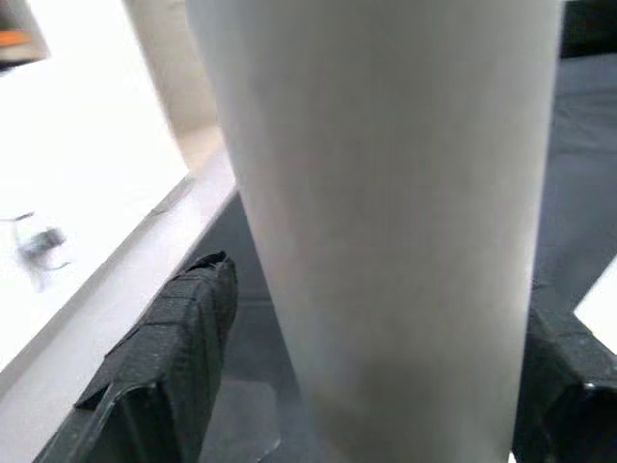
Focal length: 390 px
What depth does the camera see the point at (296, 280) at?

2.3 inches

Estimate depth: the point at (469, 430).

2.5 inches

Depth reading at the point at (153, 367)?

2.4 inches

